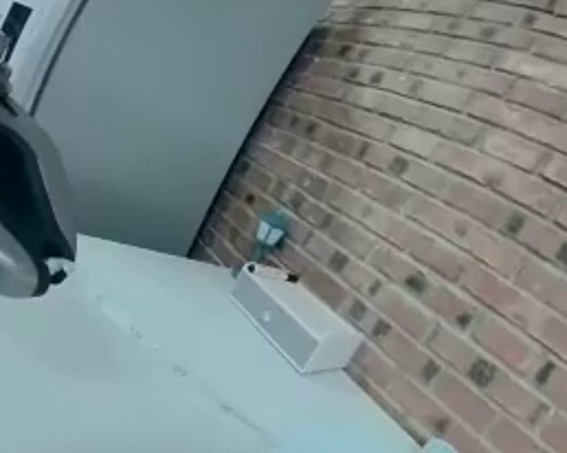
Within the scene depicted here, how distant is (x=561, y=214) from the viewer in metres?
0.42

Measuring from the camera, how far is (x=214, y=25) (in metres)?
0.74

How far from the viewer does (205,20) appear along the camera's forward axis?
72.7cm

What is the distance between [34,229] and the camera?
16.3 cm

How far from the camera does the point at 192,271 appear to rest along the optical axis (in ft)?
2.33

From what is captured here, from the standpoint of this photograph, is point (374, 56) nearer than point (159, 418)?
No

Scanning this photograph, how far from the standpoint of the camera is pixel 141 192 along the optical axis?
827 mm

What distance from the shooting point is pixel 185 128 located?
824mm

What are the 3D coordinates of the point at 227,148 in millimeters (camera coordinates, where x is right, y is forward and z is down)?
(-151, 913, -210)

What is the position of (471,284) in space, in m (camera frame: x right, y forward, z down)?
(0.310, 0.488, 0.088)

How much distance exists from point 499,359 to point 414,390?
0.525 ft

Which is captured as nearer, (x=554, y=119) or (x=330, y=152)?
(x=554, y=119)

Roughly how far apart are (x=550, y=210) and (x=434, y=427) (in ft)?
1.36

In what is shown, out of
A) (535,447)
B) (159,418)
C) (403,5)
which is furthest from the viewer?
(403,5)

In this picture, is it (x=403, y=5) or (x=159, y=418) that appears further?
(x=403, y=5)

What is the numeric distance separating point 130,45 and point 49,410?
68.6cm

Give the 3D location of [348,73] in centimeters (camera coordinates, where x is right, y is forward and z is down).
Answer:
(15.4, 83.1, -39.5)

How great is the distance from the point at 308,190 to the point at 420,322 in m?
0.41

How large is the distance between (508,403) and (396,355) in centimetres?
21.2

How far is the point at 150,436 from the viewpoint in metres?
0.28

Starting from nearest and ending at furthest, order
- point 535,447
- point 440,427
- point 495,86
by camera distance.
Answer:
point 535,447, point 440,427, point 495,86

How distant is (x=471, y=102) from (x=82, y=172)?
82.1 cm

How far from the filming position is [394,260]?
1.971 feet
